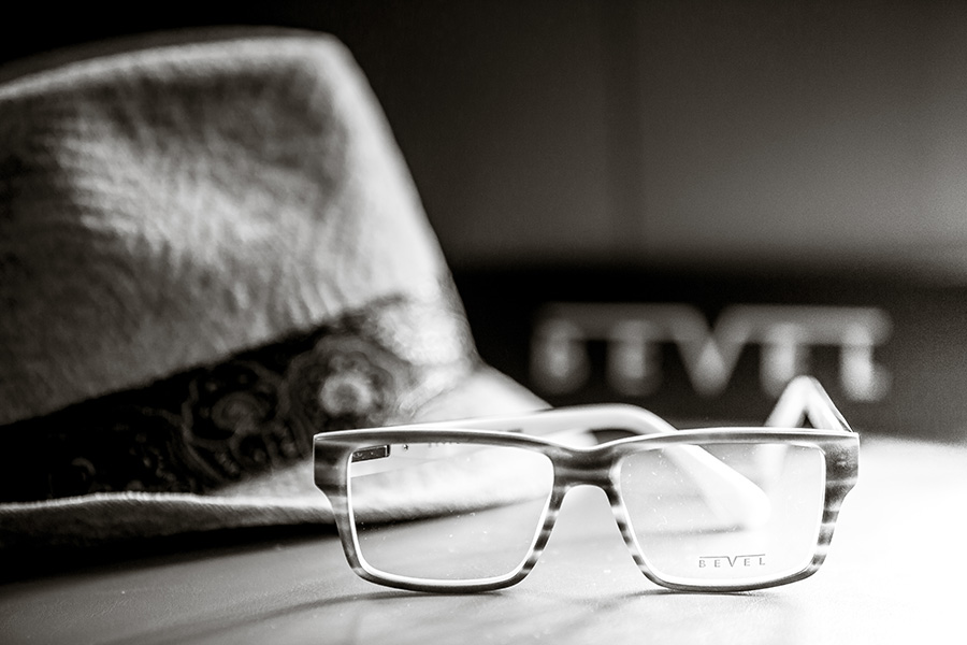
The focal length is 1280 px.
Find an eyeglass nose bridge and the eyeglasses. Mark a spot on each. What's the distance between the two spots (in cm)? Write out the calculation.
Eyeglass nose bridge: at (585, 470), depth ≈ 33.8 cm
Eyeglasses: at (641, 475), depth ≈ 35.2 cm
Difference across the image ≈ 1.7 cm
Depth difference = 35.2 - 33.8 = 1.4 cm
Total distance = sqrt(difference across the image^2 + depth difference^2) = sqrt(1.7^2 + 1.4^2) = 2.2 cm
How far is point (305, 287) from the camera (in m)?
0.414
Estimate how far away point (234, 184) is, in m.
0.434
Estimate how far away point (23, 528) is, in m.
0.353
